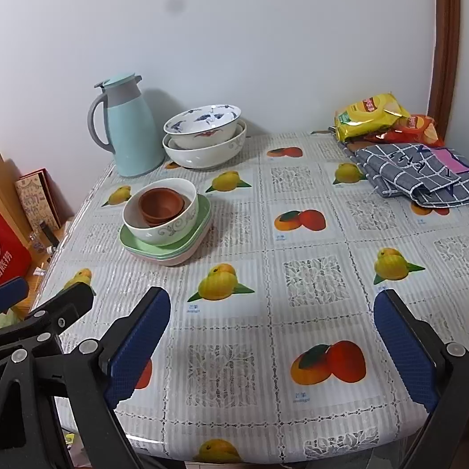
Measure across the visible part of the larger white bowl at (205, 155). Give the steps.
Real size ≈ 16.5 cm
Edge pixels: (169, 157), (245, 140)
Size in the image = √((245 − 169)² + (157 − 140)²) = 78 px
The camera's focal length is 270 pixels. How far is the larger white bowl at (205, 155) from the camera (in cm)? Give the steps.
Depth = focal length × real size ÷ size in the image = 270 × 16.5 ÷ 78 = 57.1 cm
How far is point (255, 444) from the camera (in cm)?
19.9
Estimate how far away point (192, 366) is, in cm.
26.7
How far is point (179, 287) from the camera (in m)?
0.353
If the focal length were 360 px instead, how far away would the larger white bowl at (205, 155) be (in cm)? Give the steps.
Depth = focal length × real size ÷ size in the image = 360 × 16.5 ÷ 78 = 76.2 cm
